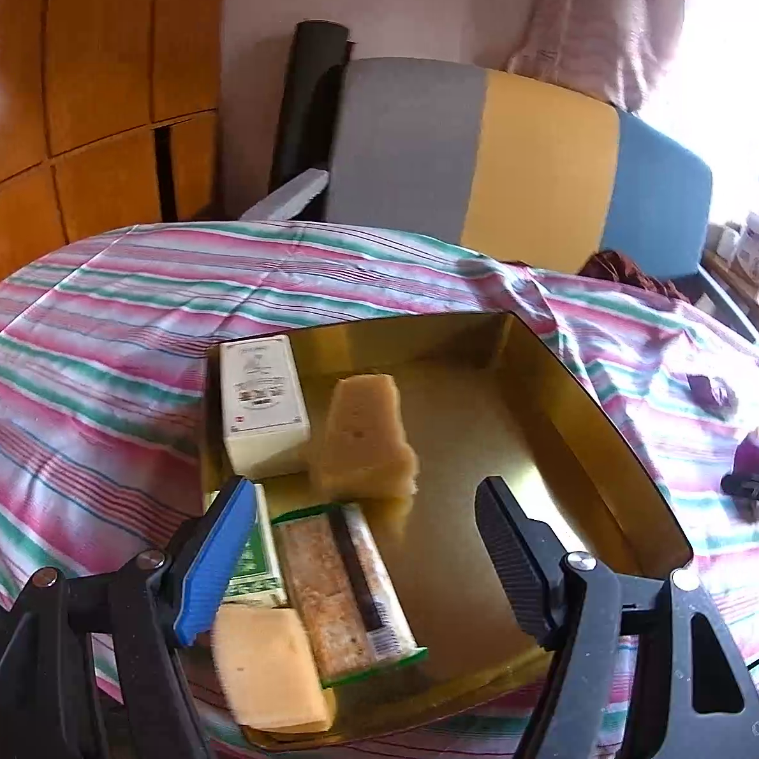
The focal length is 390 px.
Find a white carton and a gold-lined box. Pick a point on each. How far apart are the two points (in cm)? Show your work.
White carton: pixel (262, 399), depth ≈ 24.8 cm
Gold-lined box: pixel (597, 434), depth ≈ 26.3 cm
Difference in the image plane ≈ 24.8 cm
Depth difference = 26.3 - 24.8 = 1.5 cm
Straight-line distance = sqrt(difference in the image plane^2 + depth difference^2) = sqrt(24.8^2 + 1.5^2) = 24.8 cm
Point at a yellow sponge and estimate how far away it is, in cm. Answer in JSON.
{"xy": [272, 673], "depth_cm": 11.8}
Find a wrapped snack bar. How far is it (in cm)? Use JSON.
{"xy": [342, 581], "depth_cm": 18.7}
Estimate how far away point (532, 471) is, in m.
0.279
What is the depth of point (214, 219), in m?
1.262
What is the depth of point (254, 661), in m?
0.120
